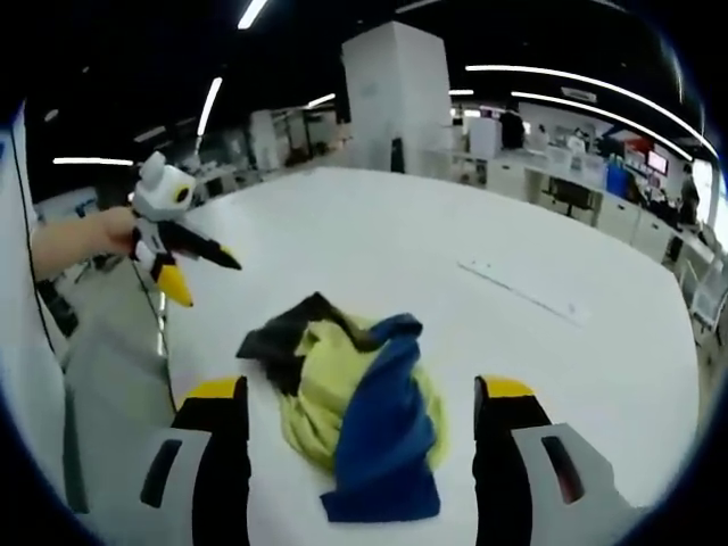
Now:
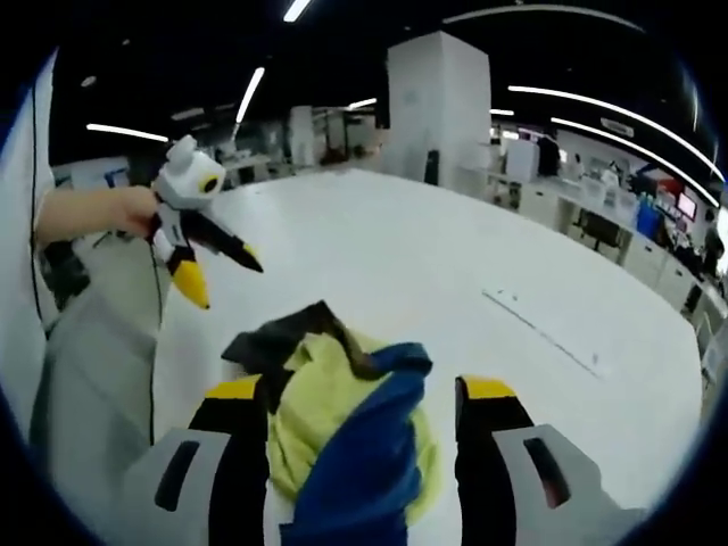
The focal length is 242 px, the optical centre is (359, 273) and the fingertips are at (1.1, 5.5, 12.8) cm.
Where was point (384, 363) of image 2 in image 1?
[381, 334]
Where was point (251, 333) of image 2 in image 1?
[259, 331]
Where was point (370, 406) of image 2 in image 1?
[377, 368]
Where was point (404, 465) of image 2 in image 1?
[416, 414]
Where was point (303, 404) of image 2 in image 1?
[322, 377]
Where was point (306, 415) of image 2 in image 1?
[328, 386]
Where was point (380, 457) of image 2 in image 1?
[395, 408]
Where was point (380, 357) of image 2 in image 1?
[377, 330]
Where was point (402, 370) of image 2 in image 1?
[397, 336]
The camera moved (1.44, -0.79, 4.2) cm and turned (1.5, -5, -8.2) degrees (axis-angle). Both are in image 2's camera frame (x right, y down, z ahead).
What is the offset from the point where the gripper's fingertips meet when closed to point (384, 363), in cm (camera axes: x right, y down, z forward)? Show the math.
Match in image 1: (381, 334)
Lens distortion: too large to triangulate
Depth by eye ≈ 25.0 cm
Right of the camera ≈ 2.7 cm
Down from the camera ≈ 9.9 cm
Offset = (right, down, depth) - fingertips = (2.7, 9.9, 25.0) - (1.1, 5.5, 12.8) = (1.6, 4.4, 12.2) cm
Between the fingers? no
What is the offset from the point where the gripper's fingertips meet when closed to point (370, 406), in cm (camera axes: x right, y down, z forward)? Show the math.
Match in image 1: (377, 368)
Lens distortion: too large to triangulate
Depth by eye ≈ 17.2 cm
Right of the camera ≈ 0.8 cm
Down from the camera ≈ 10.7 cm
Offset = (right, down, depth) - fingertips = (0.8, 10.7, 17.2) - (1.1, 5.5, 12.8) = (-0.3, 5.2, 4.4) cm
Between the fingers? no
